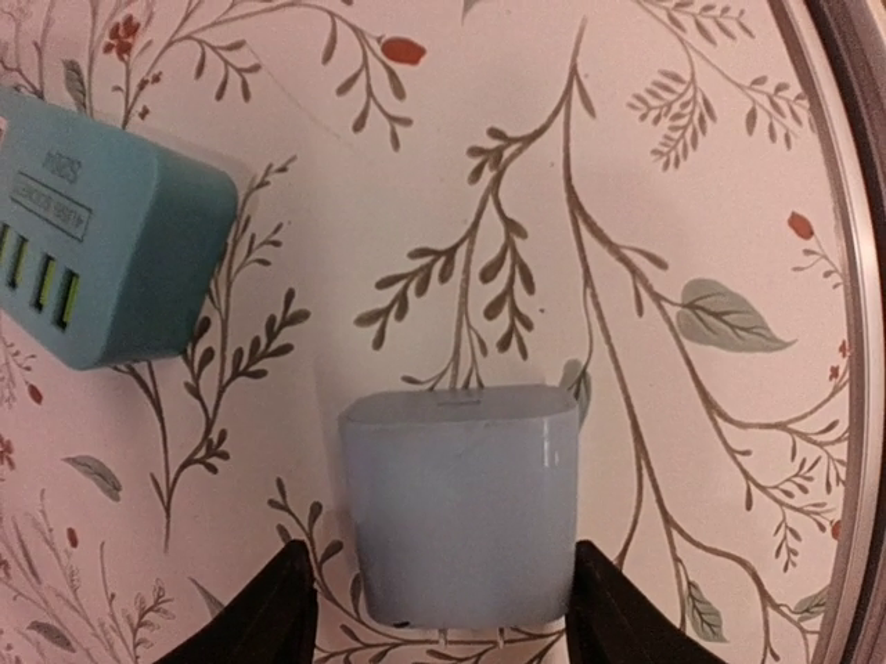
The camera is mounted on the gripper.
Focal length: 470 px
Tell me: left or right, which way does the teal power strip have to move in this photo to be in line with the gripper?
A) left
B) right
B) right
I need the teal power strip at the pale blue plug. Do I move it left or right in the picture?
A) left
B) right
B) right
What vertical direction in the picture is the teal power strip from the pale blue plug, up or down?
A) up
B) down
A) up
